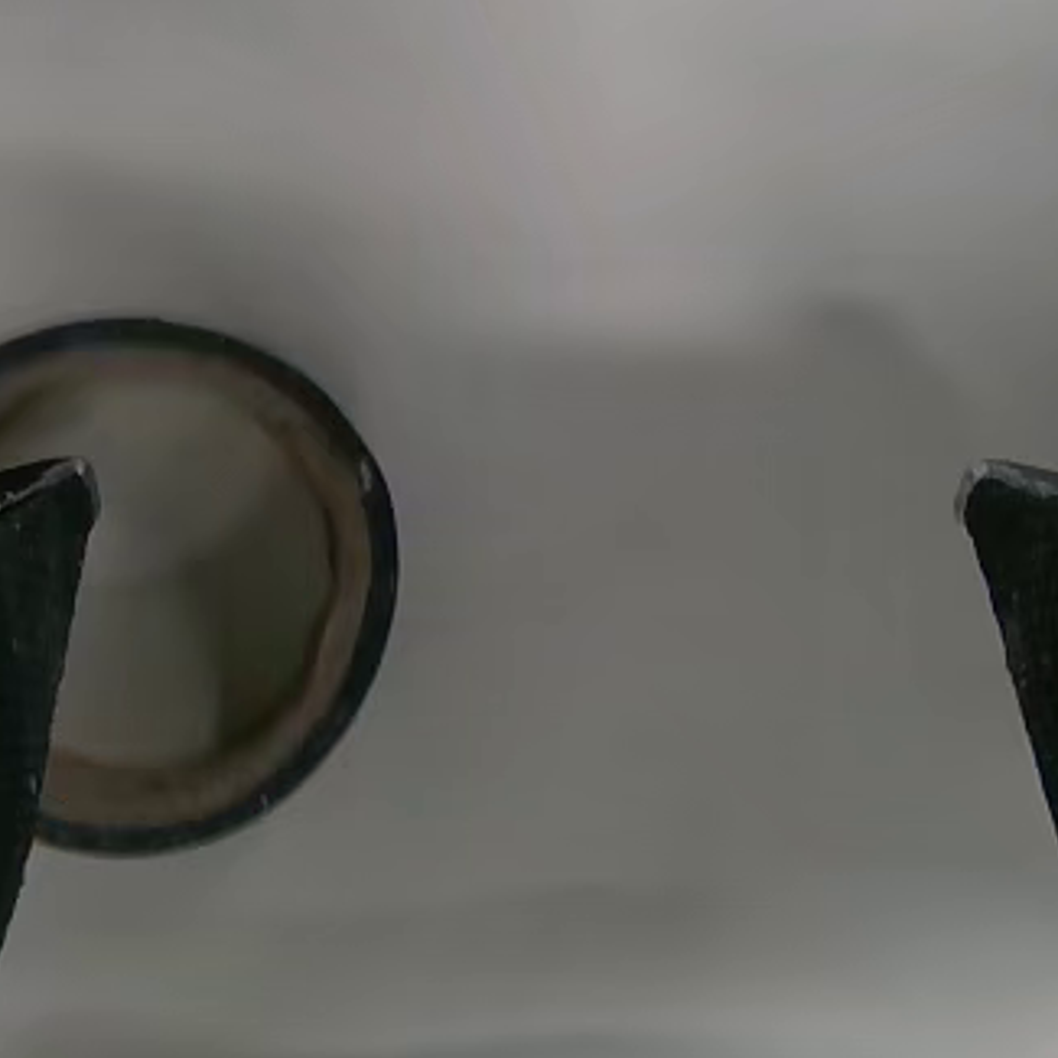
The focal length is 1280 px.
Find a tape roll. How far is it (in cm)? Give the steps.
Pixel: (245, 548)
Opposite edges: (48, 329), (282, 797)
Span in the image = √((282 - 48)² + (797 - 329)²) = 523 px
Physical span ≈ 4.4 cm
Depth = focal length × physical span / span in the image = 1280 × 4.4 / 523 = 10.8 cm
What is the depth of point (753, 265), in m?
0.118
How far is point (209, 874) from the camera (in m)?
0.102
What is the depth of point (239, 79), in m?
0.111
